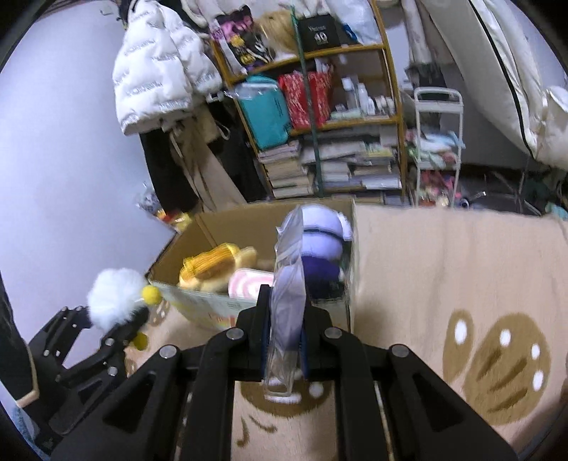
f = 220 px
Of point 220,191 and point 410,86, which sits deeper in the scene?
point 220,191
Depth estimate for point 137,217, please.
1013 millimetres
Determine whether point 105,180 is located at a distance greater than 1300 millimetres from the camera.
no
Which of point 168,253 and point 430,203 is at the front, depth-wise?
point 168,253
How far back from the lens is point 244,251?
258 millimetres
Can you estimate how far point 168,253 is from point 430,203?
994 millimetres
